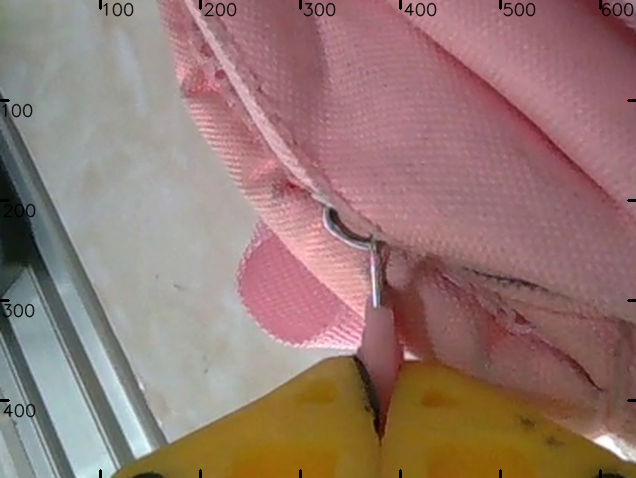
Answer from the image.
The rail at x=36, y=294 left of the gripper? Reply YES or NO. YES
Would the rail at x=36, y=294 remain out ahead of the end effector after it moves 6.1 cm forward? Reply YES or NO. YES
